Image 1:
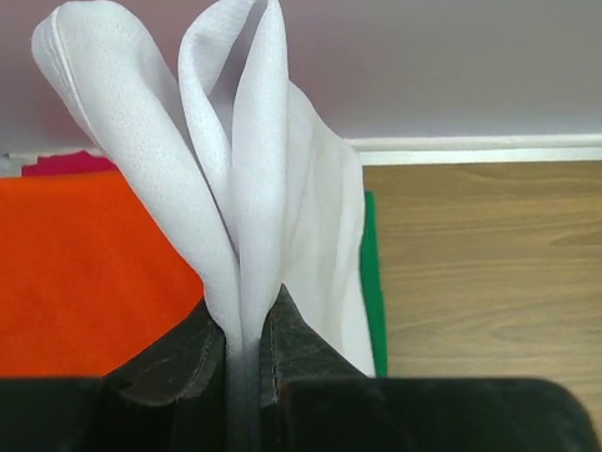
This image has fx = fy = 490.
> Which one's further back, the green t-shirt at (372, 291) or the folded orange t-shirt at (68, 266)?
The green t-shirt sits farther back.
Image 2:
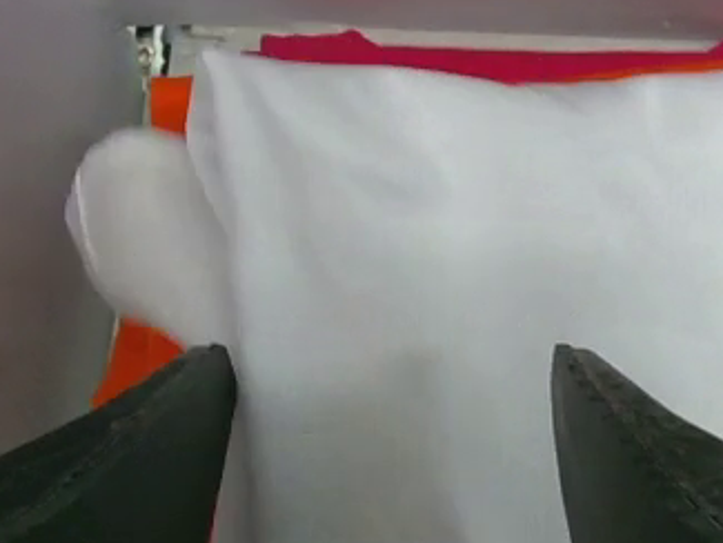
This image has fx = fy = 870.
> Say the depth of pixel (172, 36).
Pixel (172, 36) sits about 14 inches away.
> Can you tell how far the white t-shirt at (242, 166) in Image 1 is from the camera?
Close to 5 inches.
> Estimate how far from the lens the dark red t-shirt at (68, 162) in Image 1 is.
Roughly 15 inches.
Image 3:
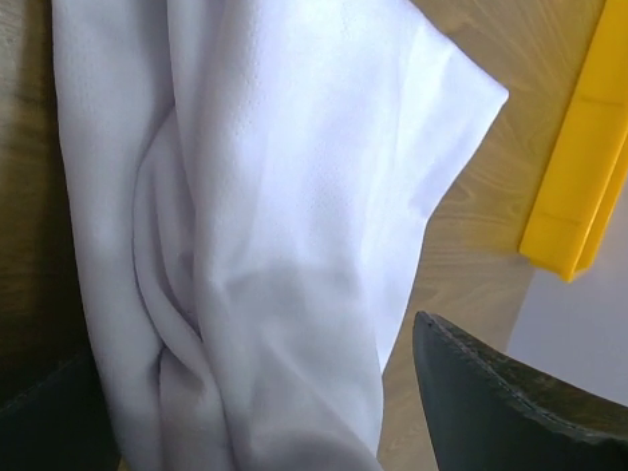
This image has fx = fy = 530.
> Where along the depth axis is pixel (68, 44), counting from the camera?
It's about 4 inches away.
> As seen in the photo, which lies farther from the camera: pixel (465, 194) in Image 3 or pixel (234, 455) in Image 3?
Pixel (465, 194) in Image 3 is further away.
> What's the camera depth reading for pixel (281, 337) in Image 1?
4 inches, roughly.
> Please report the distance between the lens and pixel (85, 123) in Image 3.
It's roughly 4 inches from the lens.
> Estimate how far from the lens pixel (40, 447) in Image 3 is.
Around 3 inches.
